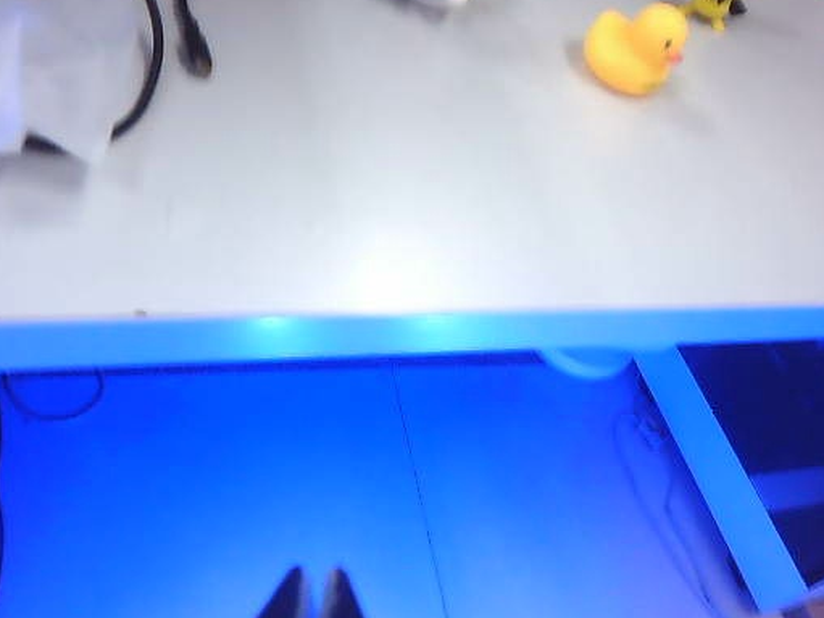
the yellow duck near (x=631, y=52) left-right relation to gripper: Right
jaw tips to the yellow duck near (x=631, y=52) forward along the gripper's pointing direction: 33 cm
